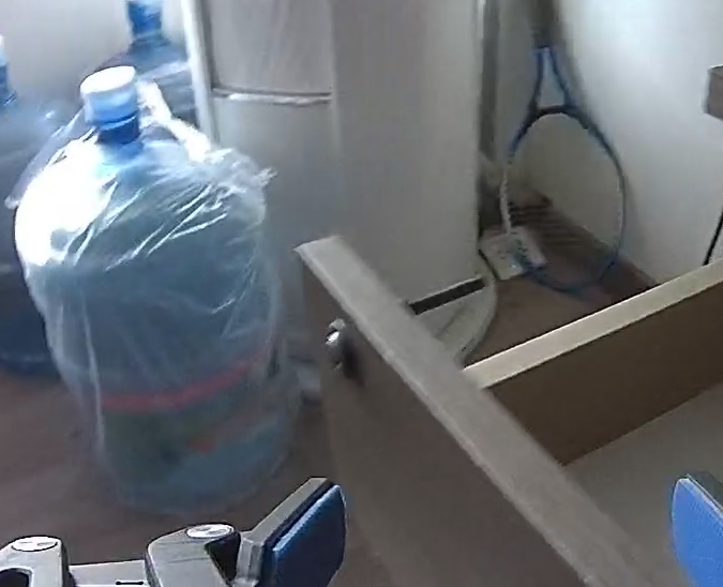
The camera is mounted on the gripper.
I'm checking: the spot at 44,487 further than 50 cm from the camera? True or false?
true
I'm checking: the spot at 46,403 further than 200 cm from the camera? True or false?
false
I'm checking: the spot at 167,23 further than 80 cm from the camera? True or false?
true
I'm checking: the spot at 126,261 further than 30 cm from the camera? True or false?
true
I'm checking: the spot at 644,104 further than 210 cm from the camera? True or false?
false
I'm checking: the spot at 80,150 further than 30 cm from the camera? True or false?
true
